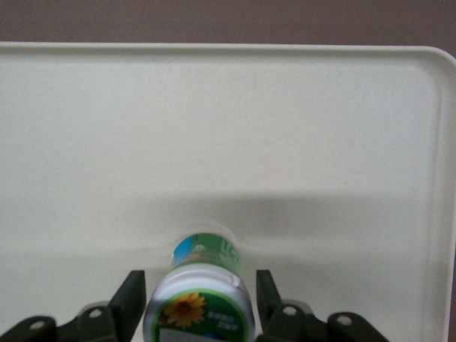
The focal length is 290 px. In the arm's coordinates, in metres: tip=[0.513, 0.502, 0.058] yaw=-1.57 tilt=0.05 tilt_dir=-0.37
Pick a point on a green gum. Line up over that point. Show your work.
Green gum: pixel (199, 301)
Going straight down, the gripper lands at: (201, 279)
Offset right in the image ≈ 0.000 m
Offset up in the image ≈ -0.001 m
Image right, in the arm's axes = (cos(yaw), sin(yaw)) = (cos(-1.57), sin(-1.57)) = (0.001, -1.000)
Image up, in the arm's axes = (-sin(yaw), cos(yaw)) = (1.000, 0.001)
Move = offset right × image right + offset up × image up = 0.000 × (0.001, -1.000) + (-0.001) × (1.000, 0.001) = (-0.001, 0.000) m
Goal = tip + move = (0.513, 0.502) + (-0.001, 0.000) = (0.512, 0.502) m
Length of the move = √((-0.001)² + 0.000²) = 0.001 m
Lined up before the move (within 0.02 m)? 0.001 < 0.02, so yes
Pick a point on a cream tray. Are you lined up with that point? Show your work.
Cream tray: pixel (88, 150)
Going straight down, the gripper lands at: (201, 279)
Offset right in the image ≈ -0.084 m
Offset up in the image ≈ 0.073 m
Image right, in the arm's axes = (cos(yaw), sin(yaw)) = (cos(-1.57), sin(-1.57)) = (0.001, -1.000)
Image up, in the arm's axes = (-sin(yaw), cos(yaw)) = (1.000, 0.001)
Move = offset right × image right + offset up × image up = -0.084 × (0.001, -1.000) + 0.073 × (1.000, 0.001) = (0.073, 0.084) m
Goal = tip + move = (0.513, 0.502) + (0.073, 0.084) = (0.586, 0.586) m
Length of the move = √(0.073² + 0.084²) = 0.111 m
Lined up (within 0.02 m)? 0.111 ≥ 0.02, so no
